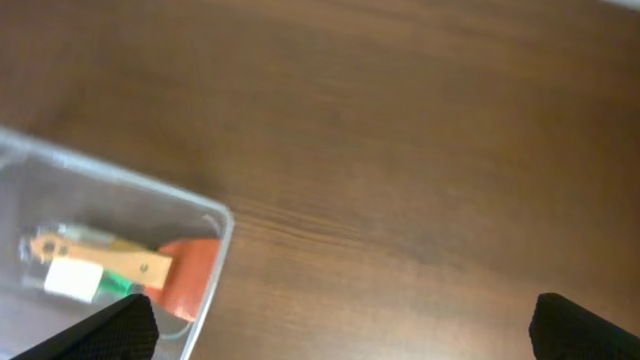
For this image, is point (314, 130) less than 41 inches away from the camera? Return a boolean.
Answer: True
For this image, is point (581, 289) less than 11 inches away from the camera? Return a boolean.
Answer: False
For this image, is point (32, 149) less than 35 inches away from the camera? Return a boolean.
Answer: True
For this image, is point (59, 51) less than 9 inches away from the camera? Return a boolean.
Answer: False
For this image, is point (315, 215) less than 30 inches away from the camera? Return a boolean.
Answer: True
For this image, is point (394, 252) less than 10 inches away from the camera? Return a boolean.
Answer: False
